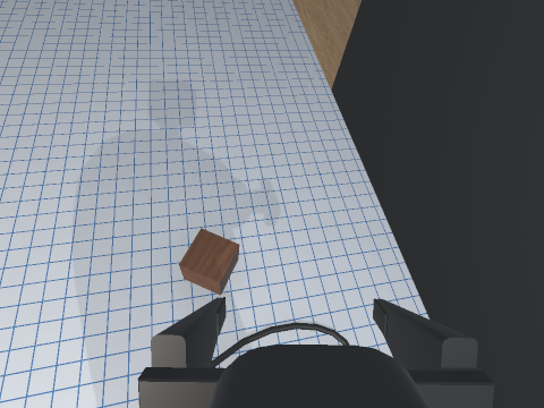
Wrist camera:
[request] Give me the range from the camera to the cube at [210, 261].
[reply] ~29.6 cm
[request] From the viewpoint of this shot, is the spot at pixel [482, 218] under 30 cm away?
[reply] nope
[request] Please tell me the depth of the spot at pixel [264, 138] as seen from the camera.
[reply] ~44.3 cm
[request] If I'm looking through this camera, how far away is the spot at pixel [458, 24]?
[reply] ~61.0 cm
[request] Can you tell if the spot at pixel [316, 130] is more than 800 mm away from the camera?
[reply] nope
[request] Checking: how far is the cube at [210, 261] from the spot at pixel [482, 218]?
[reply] ~56.3 cm
